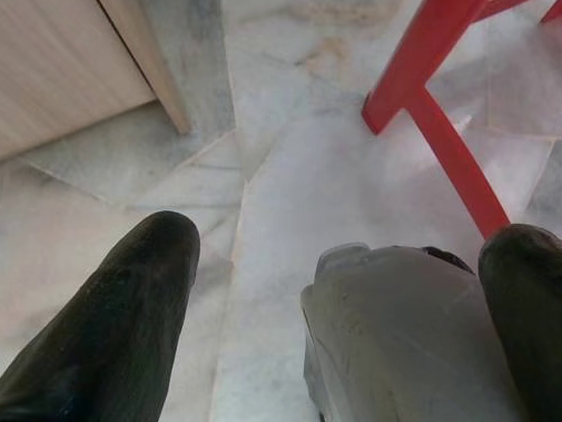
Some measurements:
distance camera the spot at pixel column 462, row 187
Approx. 44.9 cm.

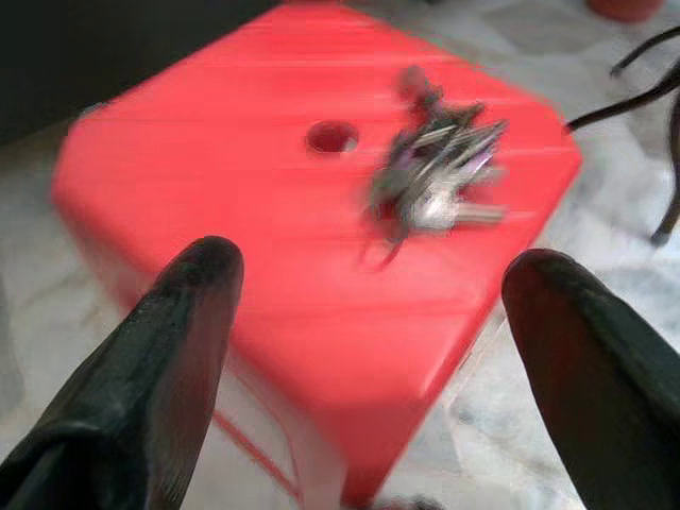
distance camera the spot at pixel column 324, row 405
Approx. 19.2 cm.

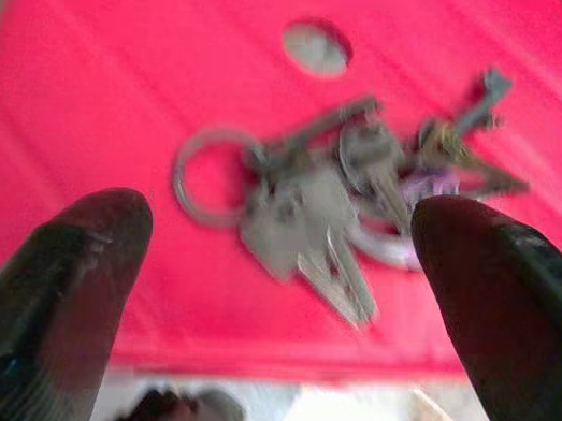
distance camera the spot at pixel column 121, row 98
Approx. 15.7 cm.

